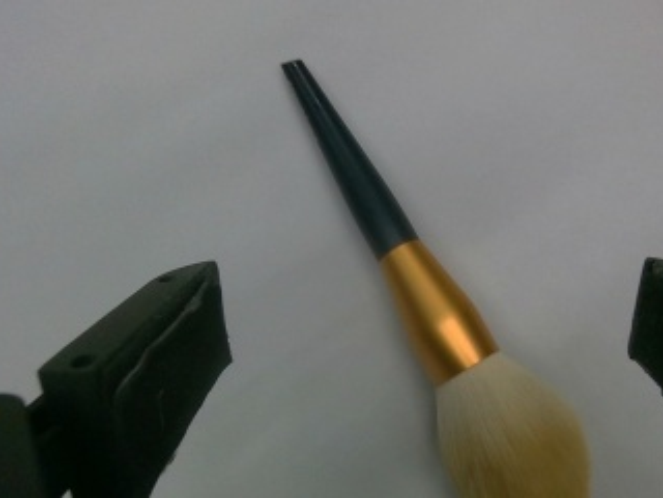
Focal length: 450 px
Q: Starting from the middle of the photo, should the arm slide left or right to touch the gold ferrule? Answer in JSON.
A: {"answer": "right"}
Q: In standard image coordinates, is the x value of the gold ferrule less than half the image width? Answer in JSON.
A: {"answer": "no"}
